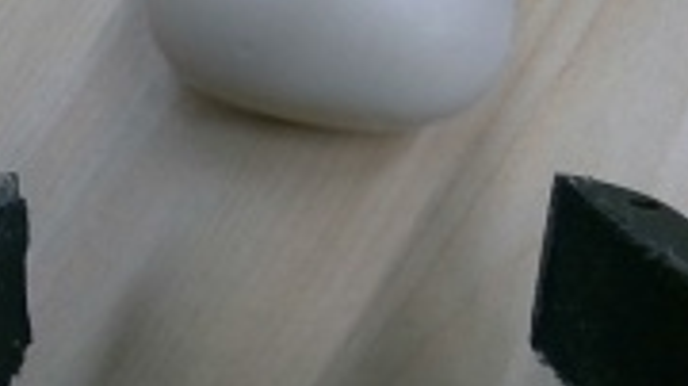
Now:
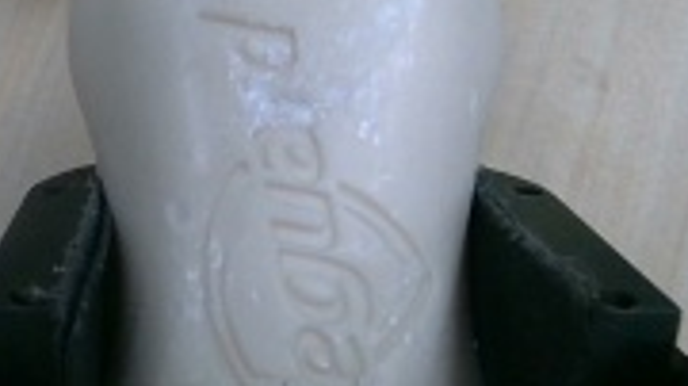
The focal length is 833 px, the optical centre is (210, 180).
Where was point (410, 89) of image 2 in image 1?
out of view
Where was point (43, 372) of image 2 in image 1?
on the gripper
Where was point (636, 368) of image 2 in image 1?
on the gripper
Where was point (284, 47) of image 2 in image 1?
out of view
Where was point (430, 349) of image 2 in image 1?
moved
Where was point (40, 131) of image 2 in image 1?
out of view
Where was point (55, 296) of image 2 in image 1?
on the gripper
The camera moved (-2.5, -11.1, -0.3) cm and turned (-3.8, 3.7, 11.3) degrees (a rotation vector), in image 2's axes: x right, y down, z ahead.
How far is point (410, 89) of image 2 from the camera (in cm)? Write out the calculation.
Same point in image 1: out of view, so can't triangulate
Depth by eye ≈ 7.6 cm
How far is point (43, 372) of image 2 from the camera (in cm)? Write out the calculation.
Same point in image 1: it moves with the camera, so can't triangulate
Depth by eye ≈ 6.8 cm
